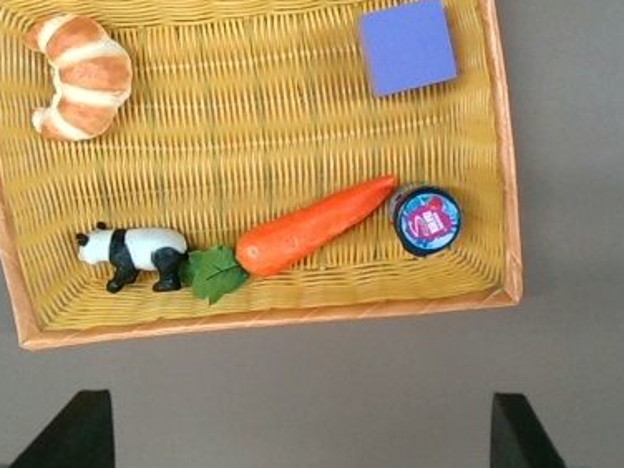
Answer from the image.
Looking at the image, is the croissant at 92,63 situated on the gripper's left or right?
Left
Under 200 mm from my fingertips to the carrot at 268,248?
No
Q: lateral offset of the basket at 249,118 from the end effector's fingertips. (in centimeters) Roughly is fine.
Left: 7 cm
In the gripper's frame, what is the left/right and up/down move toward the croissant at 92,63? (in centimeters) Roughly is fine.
Left: 18 cm and up: 13 cm
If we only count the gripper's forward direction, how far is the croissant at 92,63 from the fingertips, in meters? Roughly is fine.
0.33 m
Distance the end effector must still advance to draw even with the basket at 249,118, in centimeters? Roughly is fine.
38 cm
